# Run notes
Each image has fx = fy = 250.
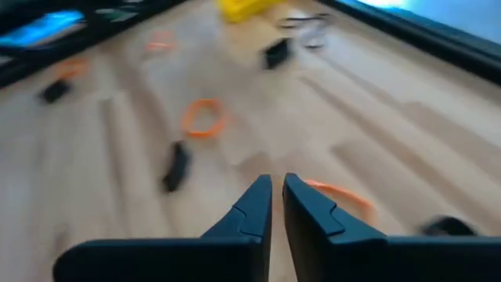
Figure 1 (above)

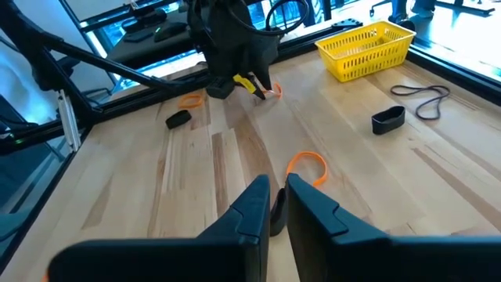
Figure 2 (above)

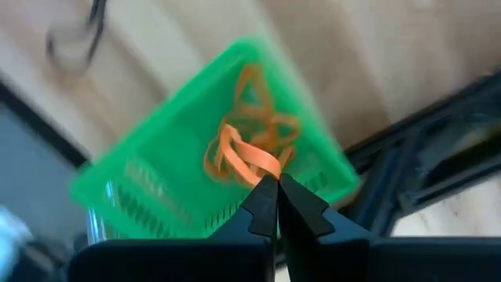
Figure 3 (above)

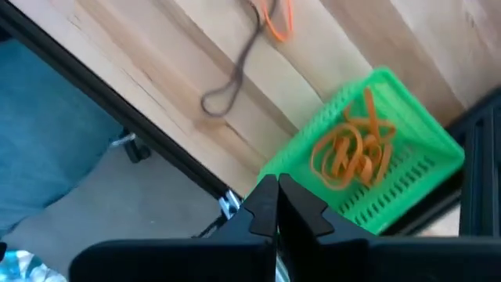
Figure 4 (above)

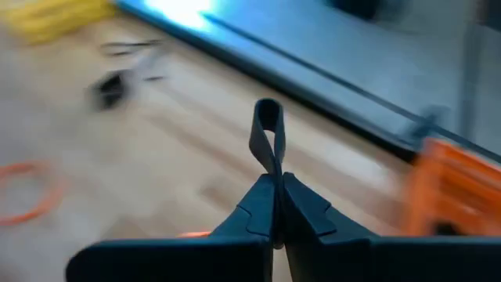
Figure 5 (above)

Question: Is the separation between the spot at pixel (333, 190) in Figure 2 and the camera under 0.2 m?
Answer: No.

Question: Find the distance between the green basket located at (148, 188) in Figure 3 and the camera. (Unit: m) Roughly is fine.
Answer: 0.21

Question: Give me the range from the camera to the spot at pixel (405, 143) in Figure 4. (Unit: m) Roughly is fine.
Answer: 0.25

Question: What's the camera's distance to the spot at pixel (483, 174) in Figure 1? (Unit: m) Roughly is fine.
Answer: 0.21

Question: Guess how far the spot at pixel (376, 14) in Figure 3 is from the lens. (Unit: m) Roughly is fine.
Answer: 0.17

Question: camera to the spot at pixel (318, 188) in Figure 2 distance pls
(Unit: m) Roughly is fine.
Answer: 0.32

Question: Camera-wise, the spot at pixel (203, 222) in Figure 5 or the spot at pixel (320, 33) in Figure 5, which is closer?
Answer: spot at pixel (203, 222) in Figure 5

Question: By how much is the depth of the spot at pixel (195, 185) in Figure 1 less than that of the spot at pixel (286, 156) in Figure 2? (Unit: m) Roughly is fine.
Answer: 0.11

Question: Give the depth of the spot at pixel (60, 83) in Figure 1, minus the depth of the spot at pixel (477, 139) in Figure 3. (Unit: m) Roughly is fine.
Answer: 0.25

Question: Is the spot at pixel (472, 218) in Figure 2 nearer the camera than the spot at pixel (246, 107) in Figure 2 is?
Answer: Yes.

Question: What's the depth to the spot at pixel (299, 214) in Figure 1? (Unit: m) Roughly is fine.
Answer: 0.08

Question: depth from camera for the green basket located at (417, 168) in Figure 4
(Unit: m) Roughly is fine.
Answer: 0.23

